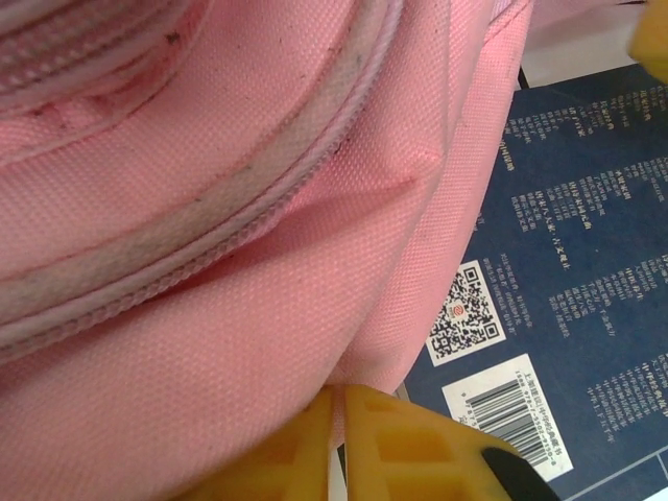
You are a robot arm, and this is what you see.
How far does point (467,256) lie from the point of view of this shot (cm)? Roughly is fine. 12 cm.
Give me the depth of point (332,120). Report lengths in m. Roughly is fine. 0.08 m.
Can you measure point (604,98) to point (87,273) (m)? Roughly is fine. 0.17 m.
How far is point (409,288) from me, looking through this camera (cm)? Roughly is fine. 10 cm.
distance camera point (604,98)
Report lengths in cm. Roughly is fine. 15 cm.
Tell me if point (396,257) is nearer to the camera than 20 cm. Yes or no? Yes.
